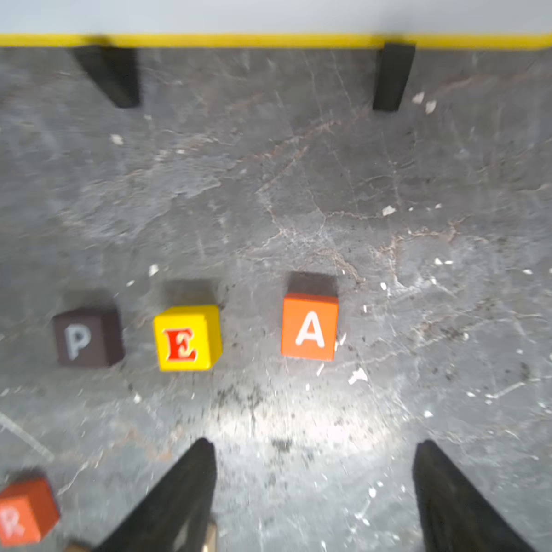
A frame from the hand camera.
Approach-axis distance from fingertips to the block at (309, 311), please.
Approx. 7.5 cm
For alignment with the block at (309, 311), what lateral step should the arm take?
Left: 0.7 cm
